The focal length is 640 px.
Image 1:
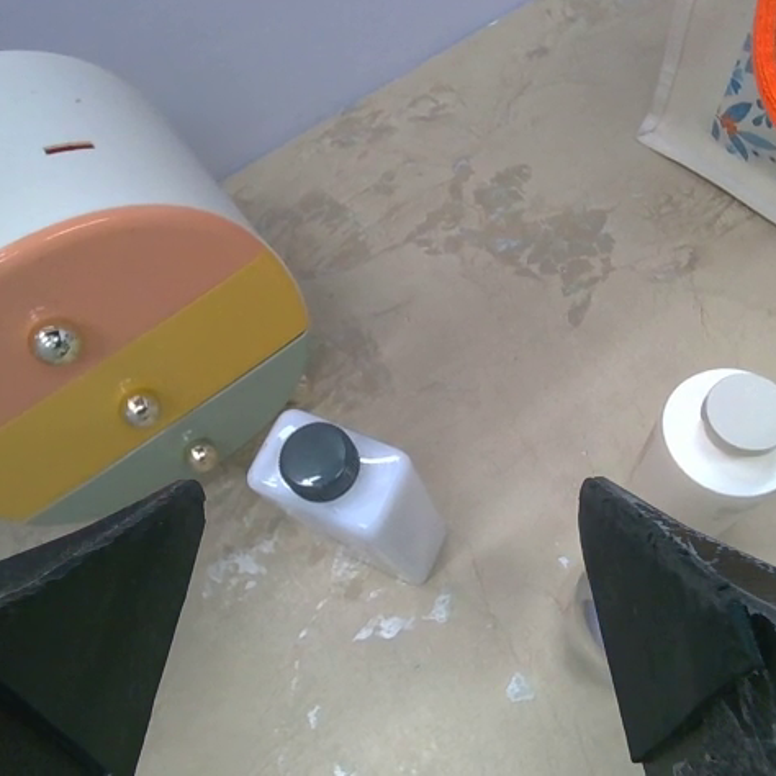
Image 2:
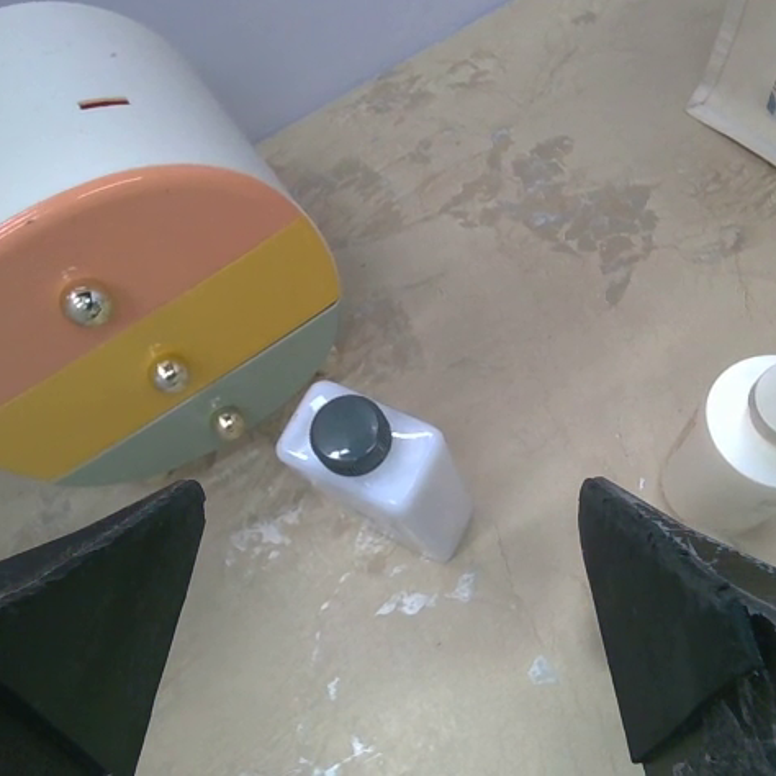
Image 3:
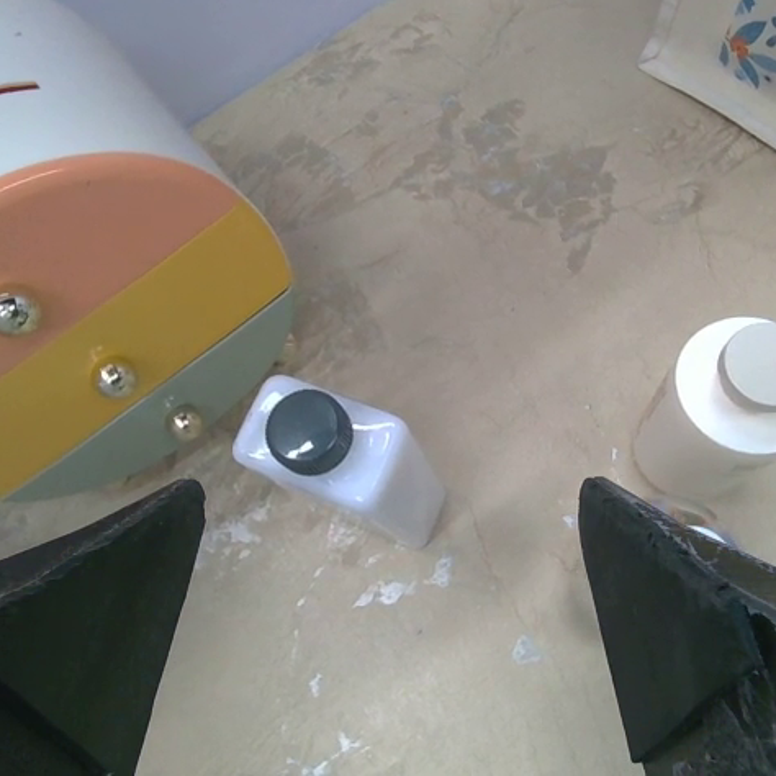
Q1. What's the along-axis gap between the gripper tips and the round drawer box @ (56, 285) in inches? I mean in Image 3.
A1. around 5.7 inches

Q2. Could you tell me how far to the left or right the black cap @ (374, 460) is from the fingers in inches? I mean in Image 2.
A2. left by 0.5 inches

